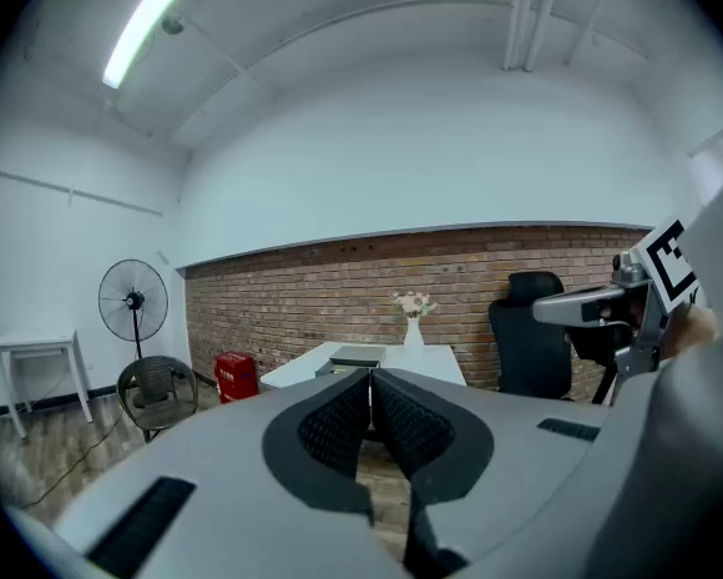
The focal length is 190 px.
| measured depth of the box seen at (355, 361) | 79.9 cm |
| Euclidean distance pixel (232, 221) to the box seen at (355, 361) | 149.5 cm |
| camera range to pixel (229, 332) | 157.2 cm |
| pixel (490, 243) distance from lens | 92.9 cm |
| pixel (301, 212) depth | 113.7 cm |
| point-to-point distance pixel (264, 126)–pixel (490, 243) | 206.9 cm |
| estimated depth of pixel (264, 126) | 126.8 cm |
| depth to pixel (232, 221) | 136.0 cm |
